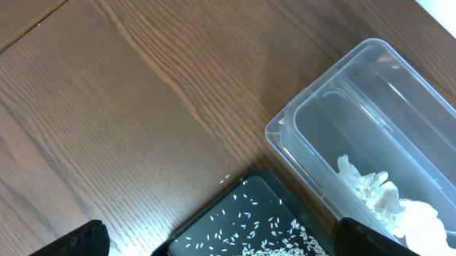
If the end effector travels 10 centimeters straight along where it's pointed, does it stop short of the white tissue at [407, 216]?
=> yes
Looking at the image, how far left or right of the fingertips is the white tissue at [407, 216]?
=> 22.2 centimeters to the right
